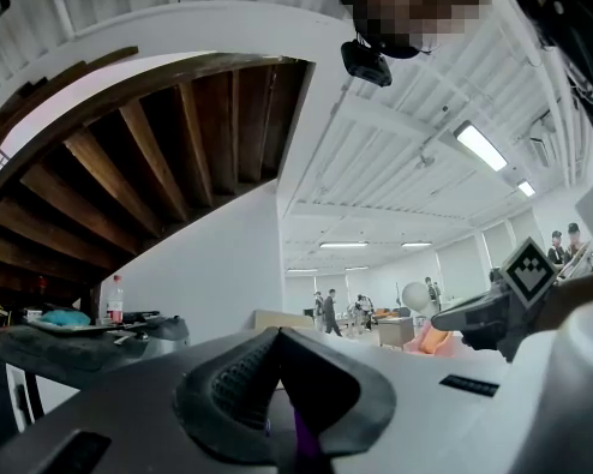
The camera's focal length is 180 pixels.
1. Say which is nearer to the lens: the spot at [322, 126] or the spot at [262, 233].
the spot at [322, 126]
2. Judging from the image, how far is the spot at [303, 273] from the spot at [172, 215]? A rough figure will do. Spell it out.
four hundred fifty-four centimetres
3. Next, the distance between the spot at [262, 233] and the spot at [258, 83]. A rough figure will do. Spell it out.
one hundred twenty-seven centimetres
4. Compared with the spot at [172, 215], is the spot at [147, 162] farther from the camera? Write 1 for yes and 0 for no.
0
5. Work out how far the spot at [258, 83] is from the camera's viewpoint. A rough figure will do. Spell it out.
eighty-seven centimetres
6. Next, the distance between the spot at [147, 162] and the spot at [322, 126]. A rough figure will do. Spell it out.
one hundred eighteen centimetres
7. The spot at [358, 318] is how far from the camera? A rough figure will do. Spell it out.
five hundred sixteen centimetres
